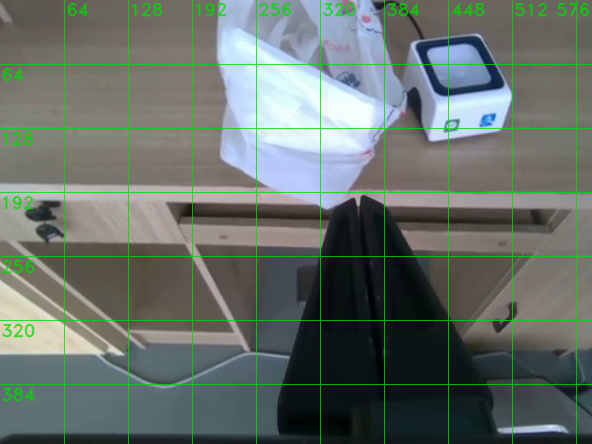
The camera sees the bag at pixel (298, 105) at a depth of 36cm.
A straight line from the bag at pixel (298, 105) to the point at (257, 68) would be 5cm long.
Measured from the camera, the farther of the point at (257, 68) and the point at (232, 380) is the point at (232, 380).
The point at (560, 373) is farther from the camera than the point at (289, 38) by 44cm.
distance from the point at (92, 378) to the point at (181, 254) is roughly 38cm
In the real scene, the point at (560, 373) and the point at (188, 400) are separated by 95cm, point to point.
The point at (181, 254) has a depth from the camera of 111cm.
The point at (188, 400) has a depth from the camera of 99cm.
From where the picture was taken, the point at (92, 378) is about 104cm away.
